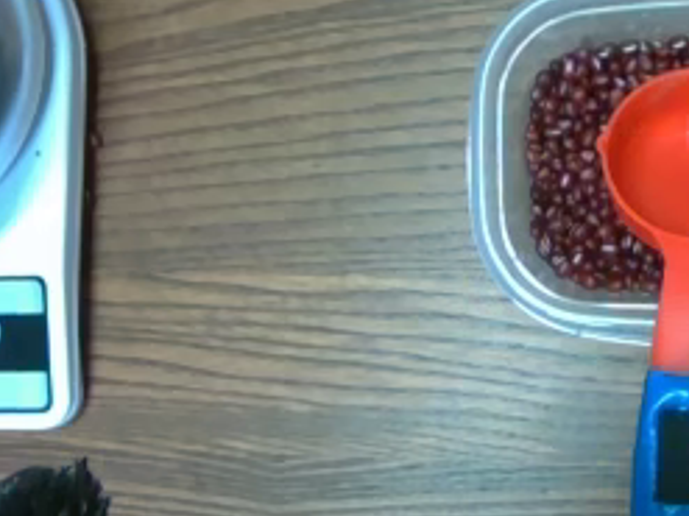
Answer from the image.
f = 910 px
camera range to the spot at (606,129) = 29.4 cm
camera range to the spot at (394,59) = 37.8 cm
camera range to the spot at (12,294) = 40.7 cm
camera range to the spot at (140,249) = 41.2 cm
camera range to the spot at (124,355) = 41.2 cm
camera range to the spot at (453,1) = 37.1 cm
